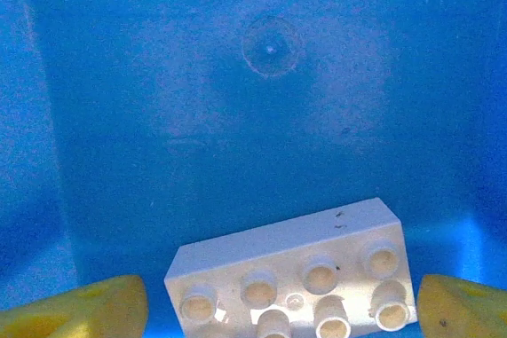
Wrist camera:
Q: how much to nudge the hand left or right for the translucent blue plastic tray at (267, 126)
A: Left 4 mm
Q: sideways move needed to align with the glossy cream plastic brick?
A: Right 3 mm
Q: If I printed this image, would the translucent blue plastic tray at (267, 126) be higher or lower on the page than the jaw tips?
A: Higher
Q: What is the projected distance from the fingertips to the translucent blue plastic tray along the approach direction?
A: 26 mm
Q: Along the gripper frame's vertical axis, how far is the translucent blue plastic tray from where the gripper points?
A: Up 38 mm
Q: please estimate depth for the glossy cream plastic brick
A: 91 mm
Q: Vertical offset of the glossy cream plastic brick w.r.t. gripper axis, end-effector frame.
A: Up 2 mm
